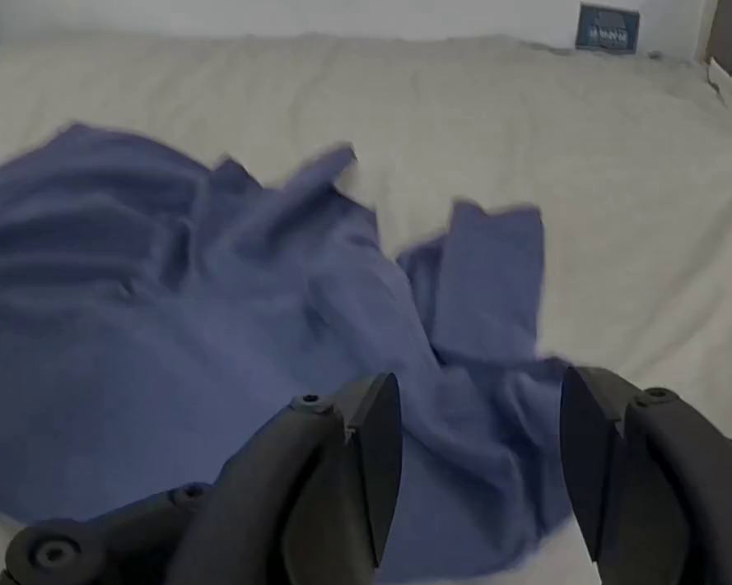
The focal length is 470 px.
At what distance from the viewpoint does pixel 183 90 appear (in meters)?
0.603

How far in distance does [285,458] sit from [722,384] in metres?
0.262

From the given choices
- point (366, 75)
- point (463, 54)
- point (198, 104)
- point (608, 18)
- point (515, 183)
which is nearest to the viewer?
point (515, 183)

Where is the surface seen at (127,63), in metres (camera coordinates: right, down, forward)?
(-0.467, -0.379, 0.742)

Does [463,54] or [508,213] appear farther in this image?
[463,54]

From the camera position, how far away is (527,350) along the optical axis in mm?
251

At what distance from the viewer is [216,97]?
0.575 metres

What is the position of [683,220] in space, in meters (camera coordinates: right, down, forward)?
(0.279, -0.053, 0.346)

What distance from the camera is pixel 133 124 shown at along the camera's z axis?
500mm

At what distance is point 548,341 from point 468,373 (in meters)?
0.067

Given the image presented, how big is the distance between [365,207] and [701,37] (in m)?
1.165

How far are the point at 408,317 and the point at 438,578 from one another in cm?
13.1

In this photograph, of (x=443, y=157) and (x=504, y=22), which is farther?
(x=504, y=22)

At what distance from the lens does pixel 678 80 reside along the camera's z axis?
2.306 feet

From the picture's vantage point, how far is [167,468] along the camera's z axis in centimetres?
21.5

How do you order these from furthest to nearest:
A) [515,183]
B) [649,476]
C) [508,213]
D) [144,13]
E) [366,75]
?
[144,13]
[366,75]
[515,183]
[508,213]
[649,476]

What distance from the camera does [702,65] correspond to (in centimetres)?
82.0

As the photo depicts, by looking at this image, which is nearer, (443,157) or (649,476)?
(649,476)

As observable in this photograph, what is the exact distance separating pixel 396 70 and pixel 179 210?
48.3cm

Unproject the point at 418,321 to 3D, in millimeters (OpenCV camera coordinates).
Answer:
(28, 16, 252)

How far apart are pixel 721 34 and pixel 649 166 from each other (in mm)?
792

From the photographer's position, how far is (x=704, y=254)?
1.019 feet

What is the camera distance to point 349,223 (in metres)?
0.323
